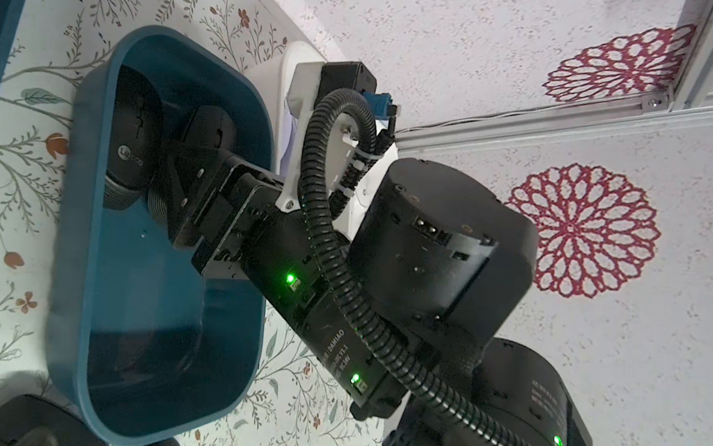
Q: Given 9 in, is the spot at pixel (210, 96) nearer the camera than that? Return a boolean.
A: False
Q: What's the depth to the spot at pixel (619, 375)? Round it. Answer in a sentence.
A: In camera coordinates, the spot at pixel (619, 375) has a depth of 29 in.
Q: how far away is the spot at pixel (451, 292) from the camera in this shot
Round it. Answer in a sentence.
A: Looking through the camera, the spot at pixel (451, 292) is about 7 in away.
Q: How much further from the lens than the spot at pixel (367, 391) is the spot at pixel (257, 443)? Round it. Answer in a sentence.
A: Relative to the spot at pixel (367, 391), the spot at pixel (257, 443) is further back by 9 in.
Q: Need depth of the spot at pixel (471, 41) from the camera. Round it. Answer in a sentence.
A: The scene depth at the spot at pixel (471, 41) is 24 in.
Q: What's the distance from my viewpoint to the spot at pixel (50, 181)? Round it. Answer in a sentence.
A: From the viewpoint of this photo, the spot at pixel (50, 181) is 9 in away.
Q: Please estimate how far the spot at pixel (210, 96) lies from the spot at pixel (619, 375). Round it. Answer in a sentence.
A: Measured in 3D, the distance from the spot at pixel (210, 96) to the spot at pixel (619, 375) is 29 in.
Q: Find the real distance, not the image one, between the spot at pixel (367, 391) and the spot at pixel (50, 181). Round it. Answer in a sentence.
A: The distance of the spot at pixel (367, 391) from the spot at pixel (50, 181) is about 9 in.
